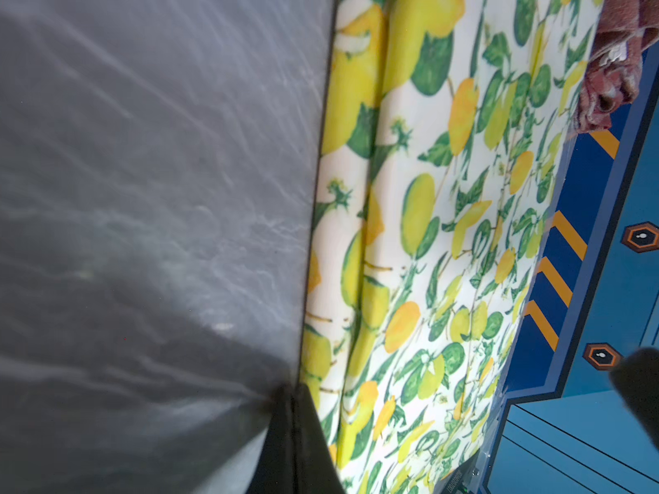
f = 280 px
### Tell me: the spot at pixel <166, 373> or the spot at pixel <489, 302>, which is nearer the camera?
The spot at pixel <166, 373>.

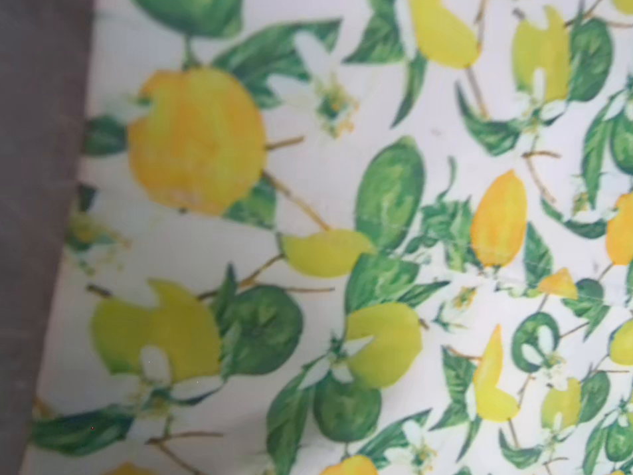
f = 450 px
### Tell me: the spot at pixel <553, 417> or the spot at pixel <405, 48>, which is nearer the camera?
The spot at pixel <405, 48>.

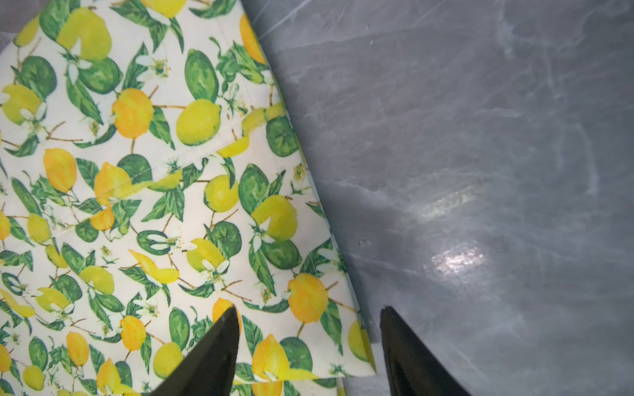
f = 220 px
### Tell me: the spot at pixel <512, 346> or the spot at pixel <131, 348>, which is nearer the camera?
The spot at pixel <512, 346>.

